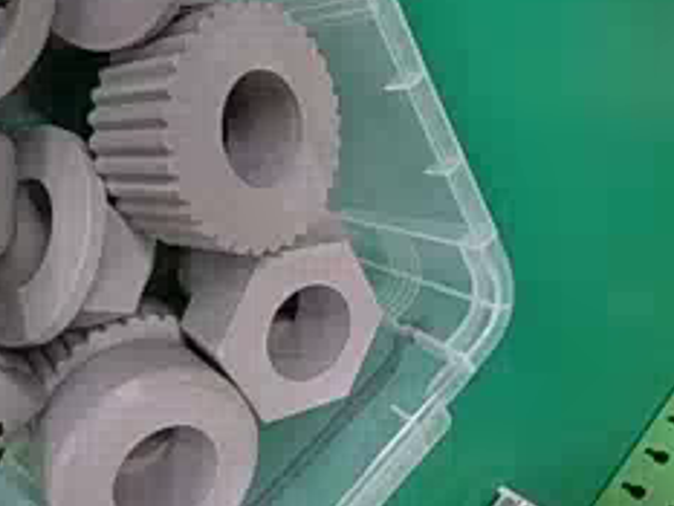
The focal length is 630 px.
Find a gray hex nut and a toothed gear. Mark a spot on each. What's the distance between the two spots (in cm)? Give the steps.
Gray hex nut: pixel (296, 374), depth ≈ 32.1 cm
Toothed gear: pixel (215, 146), depth ≈ 24.3 cm
Offset in the image plane ≈ 11.3 cm
Depth offset = 32.1 - 24.3 = 7.8 cm
Total distance = √(offset in the image plane² + depth offset²) = √(11.3² + 7.8²) = 13.7 cm
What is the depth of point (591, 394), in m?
0.649
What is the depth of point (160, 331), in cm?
32.0
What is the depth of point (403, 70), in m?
0.275
